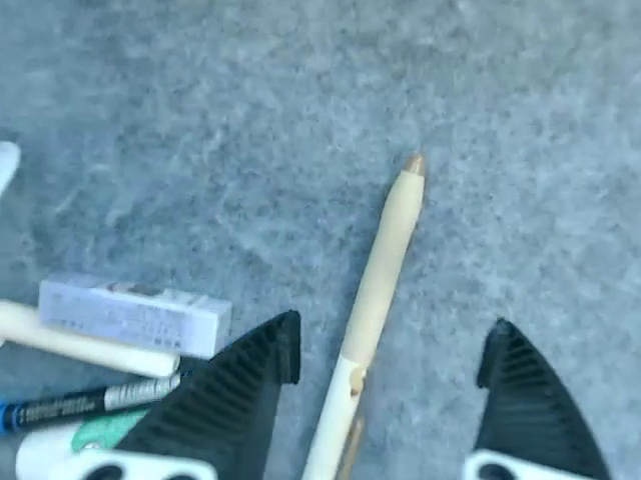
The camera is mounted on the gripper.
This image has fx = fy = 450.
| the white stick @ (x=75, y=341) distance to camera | 15.4 cm |
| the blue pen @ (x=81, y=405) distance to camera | 15.9 cm |
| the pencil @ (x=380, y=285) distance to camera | 14.9 cm |
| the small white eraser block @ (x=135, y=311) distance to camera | 15.0 cm |
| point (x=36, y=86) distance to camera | 15.3 cm |
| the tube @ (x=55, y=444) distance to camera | 15.9 cm |
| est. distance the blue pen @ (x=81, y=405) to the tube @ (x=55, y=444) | 1.7 cm |
